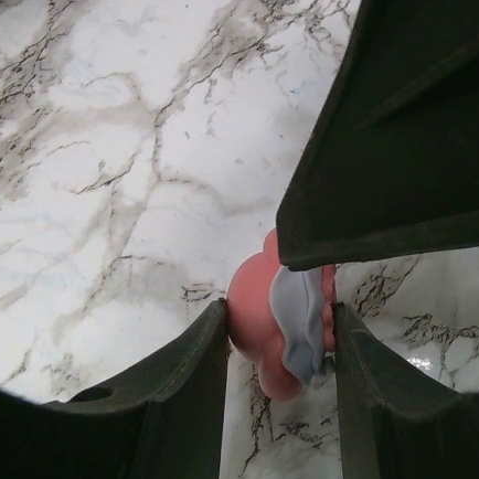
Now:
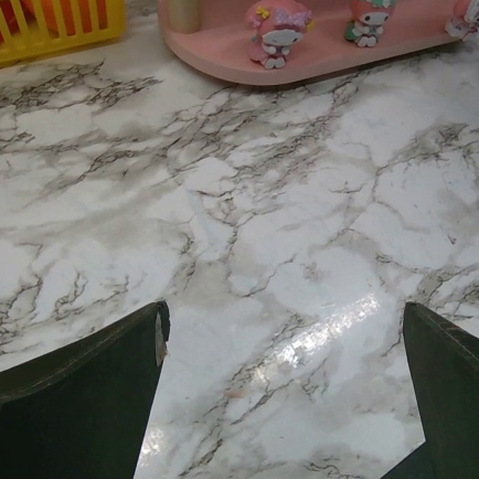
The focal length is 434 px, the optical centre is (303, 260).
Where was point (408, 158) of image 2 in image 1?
[210, 70]
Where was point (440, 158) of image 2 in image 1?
[268, 49]
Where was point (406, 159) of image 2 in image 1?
[206, 74]
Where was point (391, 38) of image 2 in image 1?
out of view
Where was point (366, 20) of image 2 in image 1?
out of view
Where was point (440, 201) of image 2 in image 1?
[283, 134]
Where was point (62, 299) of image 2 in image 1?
out of view
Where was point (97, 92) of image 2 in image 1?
out of view
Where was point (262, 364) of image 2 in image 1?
out of view
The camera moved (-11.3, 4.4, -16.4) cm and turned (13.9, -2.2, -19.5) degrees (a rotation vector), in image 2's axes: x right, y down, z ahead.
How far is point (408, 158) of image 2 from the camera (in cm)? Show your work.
Match in image 1: (210, 70)
Lens distortion: small
Without the rotation = (210, 70) rotated by (-13.9, 2.2, 19.5) degrees = (280, 169)
Shift in x = 280 - 408 = -128 px
Pixels from centre = 280 - 303 = -23 px
Depth = (focal length * move right - pixels from centre * move ahead) / shift = (434 * (-11.3) - (-23) * (-16.4)) / (-128) = (-4904.2 - 377.2) / (-128) = -5281.4 / (-128) = 41.3 cm
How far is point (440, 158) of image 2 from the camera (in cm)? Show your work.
Match in image 1: (268, 49)
Lens distortion: small
Without the rotation = (268, 49) rotated by (-13.9, 2.2, 19.5) degrees = (336, 169)
Shift in x = 336 - 440 = -104 px
Pixels from centre = 336 - 303 = 33 px
Depth = (focal length * move right - pixels from centre * move ahead) / shift = (434 * (-11.3) - 33 * (-16.4)) / (-104) = (-4904.2 - (-541.2)) / (-104) = -4363 / (-104) = 42.0 cm
